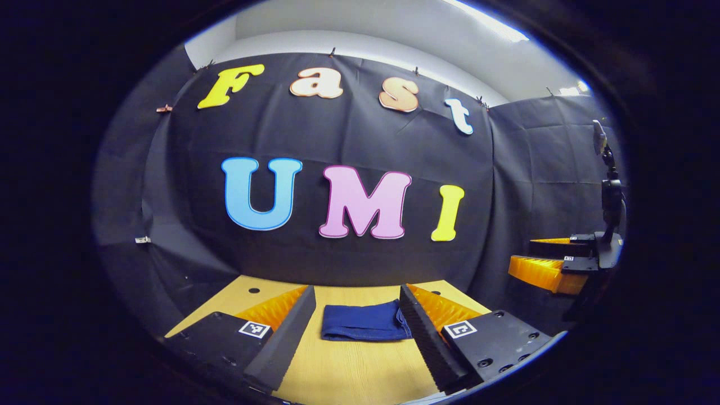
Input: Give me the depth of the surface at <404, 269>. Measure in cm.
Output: Approximately 78 centimeters.
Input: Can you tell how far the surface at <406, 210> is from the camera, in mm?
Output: Close to 721 millimeters.
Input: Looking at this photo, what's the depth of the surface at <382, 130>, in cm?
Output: Looks like 65 centimeters.
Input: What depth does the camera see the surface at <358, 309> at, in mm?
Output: Somewhere near 599 millimeters.
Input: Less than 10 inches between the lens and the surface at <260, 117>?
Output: No.
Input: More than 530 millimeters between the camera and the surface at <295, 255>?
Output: Yes.
